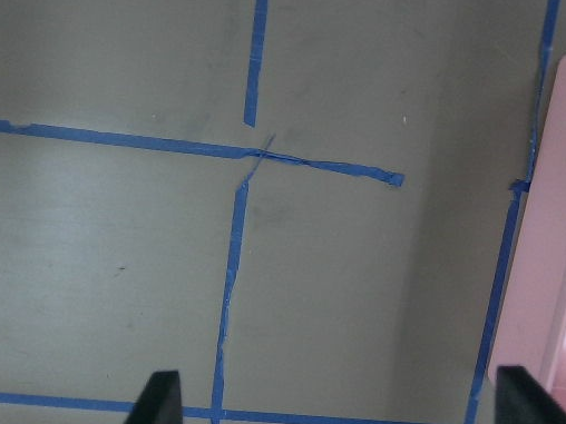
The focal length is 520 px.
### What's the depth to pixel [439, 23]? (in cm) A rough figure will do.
41

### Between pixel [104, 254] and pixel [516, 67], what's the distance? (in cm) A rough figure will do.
38

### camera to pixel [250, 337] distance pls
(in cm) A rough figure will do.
46

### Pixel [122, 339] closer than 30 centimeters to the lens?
No

